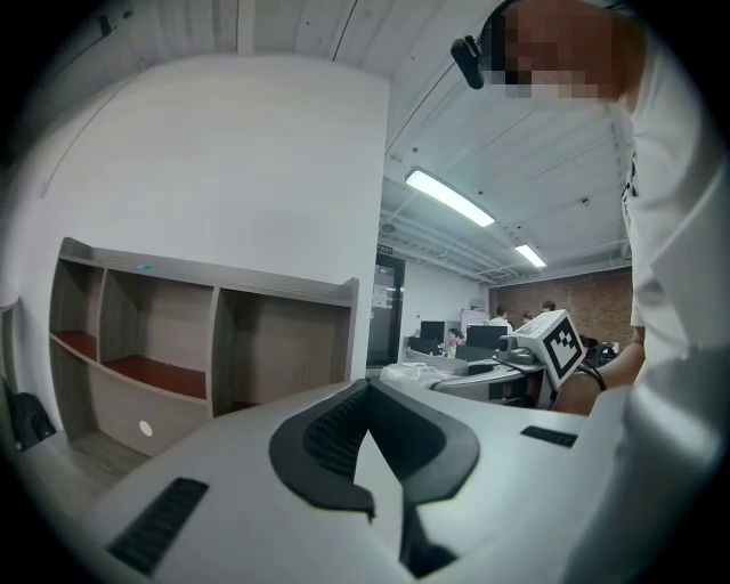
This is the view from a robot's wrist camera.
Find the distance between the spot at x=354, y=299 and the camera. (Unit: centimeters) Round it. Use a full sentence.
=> The spot at x=354, y=299 sits 34 centimeters from the camera.
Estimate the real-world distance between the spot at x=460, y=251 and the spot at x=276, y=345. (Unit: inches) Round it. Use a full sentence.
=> Taking depth into account, the spot at x=460, y=251 and the spot at x=276, y=345 are 144 inches apart.
